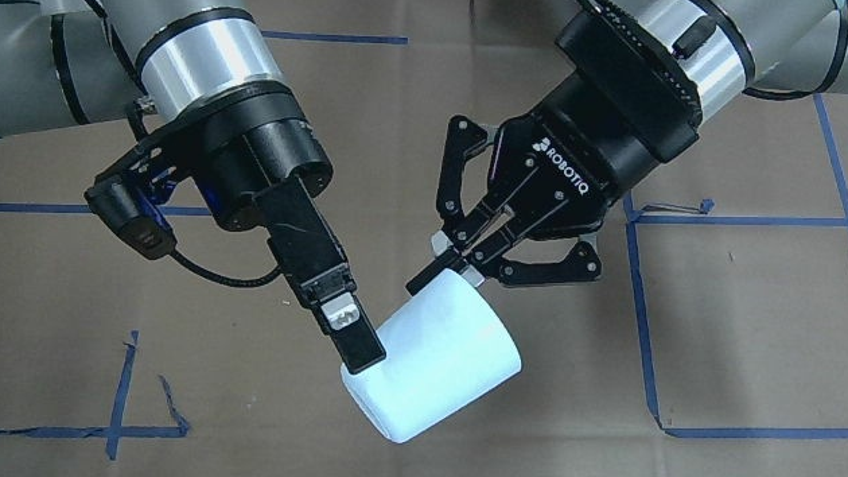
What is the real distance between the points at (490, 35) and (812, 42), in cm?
53.5
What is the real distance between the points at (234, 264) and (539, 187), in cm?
47.9
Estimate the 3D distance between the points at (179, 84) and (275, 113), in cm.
5.6
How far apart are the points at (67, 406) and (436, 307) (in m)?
0.484
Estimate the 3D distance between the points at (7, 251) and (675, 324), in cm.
66.7
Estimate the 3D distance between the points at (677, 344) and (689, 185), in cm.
19.4
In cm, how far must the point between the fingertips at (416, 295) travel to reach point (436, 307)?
3.2
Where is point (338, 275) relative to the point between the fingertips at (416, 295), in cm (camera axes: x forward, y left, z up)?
-8.1, 3.5, 1.0
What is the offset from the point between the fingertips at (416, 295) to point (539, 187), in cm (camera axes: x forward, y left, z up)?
-0.9, -7.2, 6.3
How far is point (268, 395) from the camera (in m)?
0.866
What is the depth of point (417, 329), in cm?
52.2
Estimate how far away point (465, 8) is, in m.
1.120
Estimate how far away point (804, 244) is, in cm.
98.0
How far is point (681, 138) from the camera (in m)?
0.473
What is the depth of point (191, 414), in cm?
85.6
